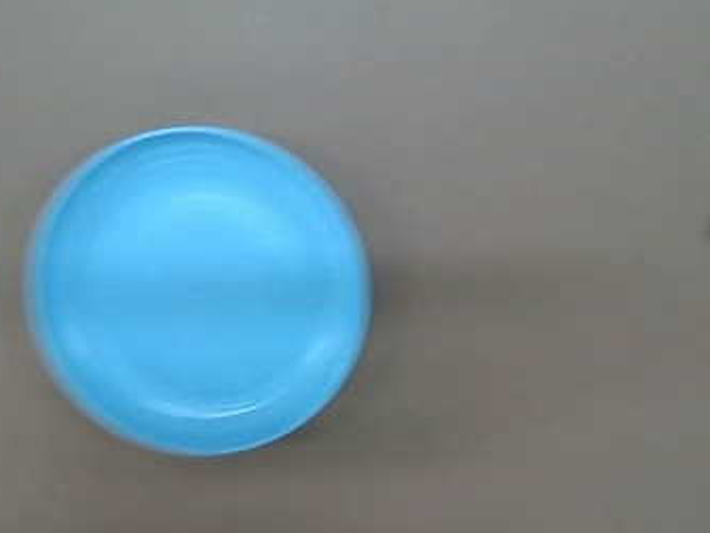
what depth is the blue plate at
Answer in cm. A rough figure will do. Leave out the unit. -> 50
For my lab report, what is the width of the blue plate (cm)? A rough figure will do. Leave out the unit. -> 20
